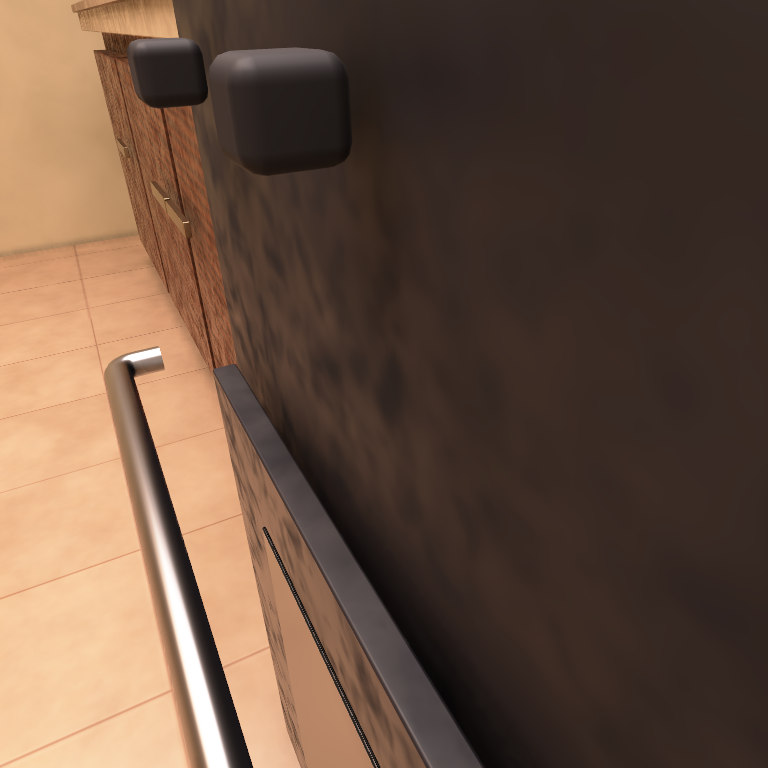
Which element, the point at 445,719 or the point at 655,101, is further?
the point at 445,719

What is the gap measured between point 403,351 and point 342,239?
5.9 cm

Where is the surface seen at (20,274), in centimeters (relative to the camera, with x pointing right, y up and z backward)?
(-148.0, 44.6, -242.8)

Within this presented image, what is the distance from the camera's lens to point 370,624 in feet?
0.916

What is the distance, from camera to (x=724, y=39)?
0.090 m

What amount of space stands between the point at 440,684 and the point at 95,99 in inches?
113.56

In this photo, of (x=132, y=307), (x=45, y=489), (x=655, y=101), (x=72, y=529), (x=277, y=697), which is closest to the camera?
(x=655, y=101)

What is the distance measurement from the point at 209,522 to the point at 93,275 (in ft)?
5.291

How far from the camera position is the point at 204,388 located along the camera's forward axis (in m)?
1.641

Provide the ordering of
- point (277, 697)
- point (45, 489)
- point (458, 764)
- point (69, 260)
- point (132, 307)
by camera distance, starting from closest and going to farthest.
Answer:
point (458, 764) < point (277, 697) < point (45, 489) < point (132, 307) < point (69, 260)

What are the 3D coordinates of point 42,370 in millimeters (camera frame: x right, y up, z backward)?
(-1002, 40, -1750)

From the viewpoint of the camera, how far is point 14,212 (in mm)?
2567

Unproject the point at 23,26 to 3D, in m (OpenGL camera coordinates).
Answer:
(-1.391, 1.379, -2.301)

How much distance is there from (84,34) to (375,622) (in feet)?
9.409

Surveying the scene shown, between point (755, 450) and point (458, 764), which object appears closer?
point (755, 450)

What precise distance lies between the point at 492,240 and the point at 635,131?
0.167 feet

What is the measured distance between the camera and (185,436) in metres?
1.454

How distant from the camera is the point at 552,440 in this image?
6.12 inches

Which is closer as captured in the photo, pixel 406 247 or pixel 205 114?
pixel 406 247

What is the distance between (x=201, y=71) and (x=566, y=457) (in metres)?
0.307

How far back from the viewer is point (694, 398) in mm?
112

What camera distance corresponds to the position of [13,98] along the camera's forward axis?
238.8cm

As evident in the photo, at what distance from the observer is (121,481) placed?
1.318 m
